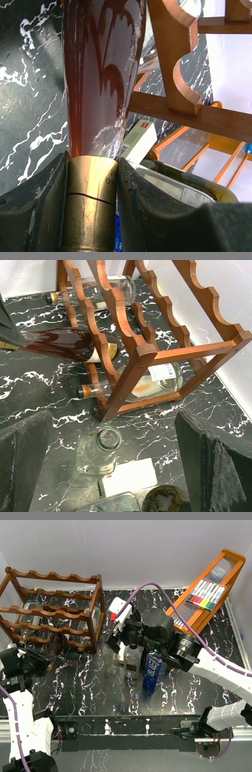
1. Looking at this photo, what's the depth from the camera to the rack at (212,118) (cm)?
27.7 cm
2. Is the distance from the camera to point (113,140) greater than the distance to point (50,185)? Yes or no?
yes
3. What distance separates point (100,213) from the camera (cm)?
11.0 cm
